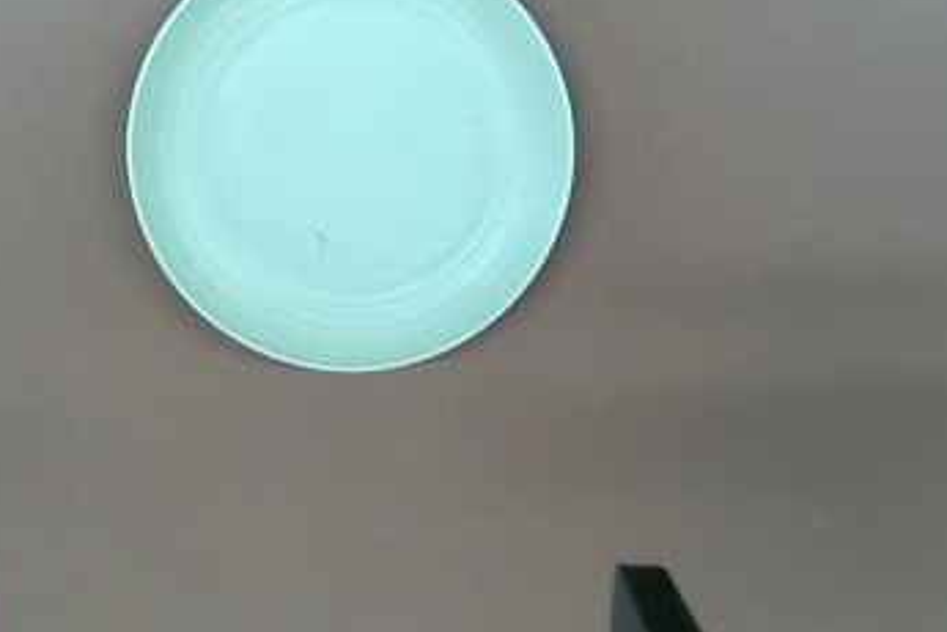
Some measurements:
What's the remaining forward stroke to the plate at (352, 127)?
That'd be 39.4cm.
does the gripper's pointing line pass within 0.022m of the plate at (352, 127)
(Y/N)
N
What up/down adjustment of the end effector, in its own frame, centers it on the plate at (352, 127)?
Go 5.3cm up.
